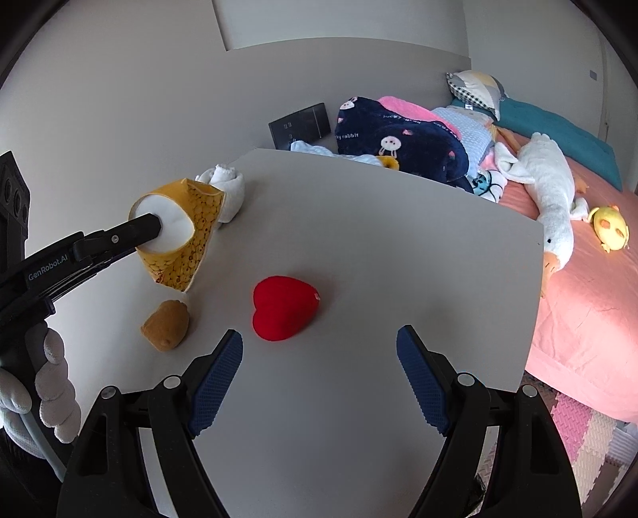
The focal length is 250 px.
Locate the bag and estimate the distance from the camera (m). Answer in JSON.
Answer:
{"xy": [178, 235], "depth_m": 0.152}

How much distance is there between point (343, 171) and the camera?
29.5 cm

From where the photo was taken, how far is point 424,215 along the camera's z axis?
215 mm

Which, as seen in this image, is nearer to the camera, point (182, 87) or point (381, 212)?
point (381, 212)

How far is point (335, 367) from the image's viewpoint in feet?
0.467

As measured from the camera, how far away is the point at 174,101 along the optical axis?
0.889 feet

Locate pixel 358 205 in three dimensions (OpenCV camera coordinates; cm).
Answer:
(4.0, -6.4, 24.1)

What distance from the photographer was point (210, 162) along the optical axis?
0.380 metres

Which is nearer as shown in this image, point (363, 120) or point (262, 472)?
point (262, 472)

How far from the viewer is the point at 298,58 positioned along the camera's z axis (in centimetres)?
38.5

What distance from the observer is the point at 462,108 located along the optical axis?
3.370ft

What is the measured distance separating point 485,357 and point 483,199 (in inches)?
6.97

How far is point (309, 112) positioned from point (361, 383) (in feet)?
1.791

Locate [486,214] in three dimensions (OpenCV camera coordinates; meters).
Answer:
(0.169, -0.055, 0.202)

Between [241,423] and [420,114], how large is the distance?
0.623 metres

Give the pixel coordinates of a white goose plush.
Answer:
[550, 187]

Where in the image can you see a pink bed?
(590, 299)

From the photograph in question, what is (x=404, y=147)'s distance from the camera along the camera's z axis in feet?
1.311

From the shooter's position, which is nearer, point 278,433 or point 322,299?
point 278,433

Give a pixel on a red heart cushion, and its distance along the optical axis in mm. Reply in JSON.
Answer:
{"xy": [284, 307], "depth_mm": 156}

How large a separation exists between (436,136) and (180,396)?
0.511 meters
